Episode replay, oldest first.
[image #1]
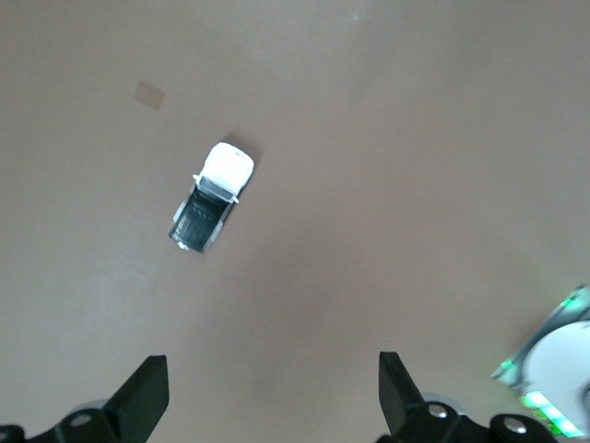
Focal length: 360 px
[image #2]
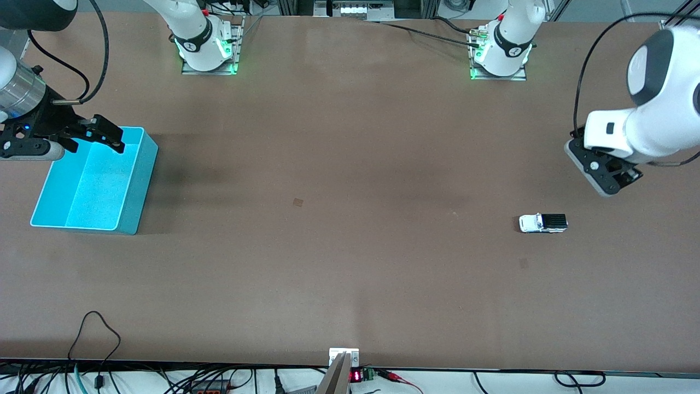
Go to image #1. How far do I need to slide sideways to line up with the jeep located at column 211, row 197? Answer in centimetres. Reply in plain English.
Centering the tool tip on the jeep located at column 211, row 197 calls for a sideways translation of 8.9 cm to the left.
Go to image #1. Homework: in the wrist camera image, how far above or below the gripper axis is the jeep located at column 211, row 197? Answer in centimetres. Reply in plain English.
Relative to where the jaws point in the wrist view, the jeep located at column 211, row 197 is 7.3 cm up.
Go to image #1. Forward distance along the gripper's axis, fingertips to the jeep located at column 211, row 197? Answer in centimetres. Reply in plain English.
The approach-axis offset between the TCP and the jeep located at column 211, row 197 is 25.1 cm.
